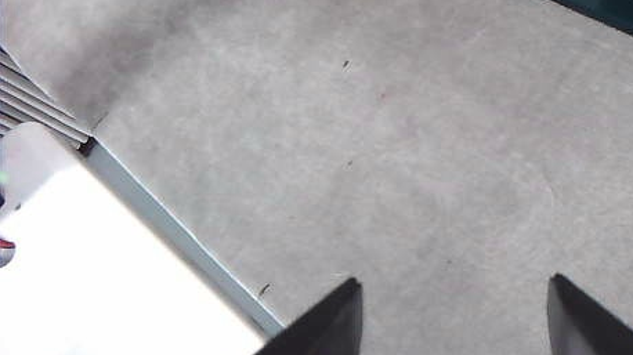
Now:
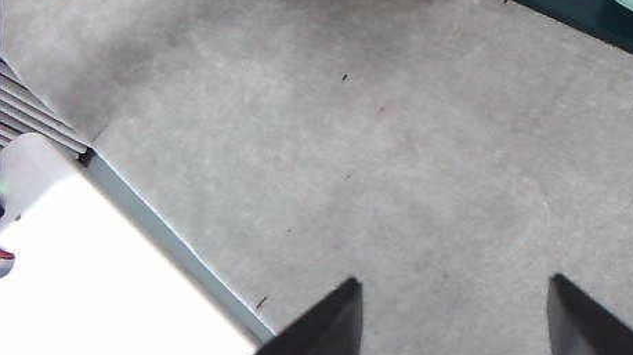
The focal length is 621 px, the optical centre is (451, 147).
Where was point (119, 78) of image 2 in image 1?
[119, 65]
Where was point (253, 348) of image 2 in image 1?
[255, 340]
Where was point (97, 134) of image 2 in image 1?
[97, 123]
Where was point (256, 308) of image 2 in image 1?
[259, 295]
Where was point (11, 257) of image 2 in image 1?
[12, 246]
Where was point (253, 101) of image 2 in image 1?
[254, 88]
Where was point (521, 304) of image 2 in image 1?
[524, 290]
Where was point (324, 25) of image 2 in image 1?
[324, 11]
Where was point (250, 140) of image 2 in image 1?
[251, 127]
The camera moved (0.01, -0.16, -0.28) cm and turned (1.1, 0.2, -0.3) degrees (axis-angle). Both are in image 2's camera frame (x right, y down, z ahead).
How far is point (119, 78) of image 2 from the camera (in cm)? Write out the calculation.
Match in image 1: (119, 65)
Lens distortion: small
Corrected for the turn = (119, 65) rotated by (-1.1, -0.2, 0.3) degrees = (117, 75)
Parallax in y = 75 - 78 = -3 px, too small to triangulate
Depth by eye ≈ 51.0 cm
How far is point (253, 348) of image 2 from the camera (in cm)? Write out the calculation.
Match in image 1: (255, 340)
Lens distortion: small
Corrected for the turn = (255, 340) rotated by (-1.1, -0.2, 0.3) degrees = (250, 352)
Parallax in y = 352 - 348 = 4 px, too small to triangulate
Depth by eye ≈ 36.3 cm
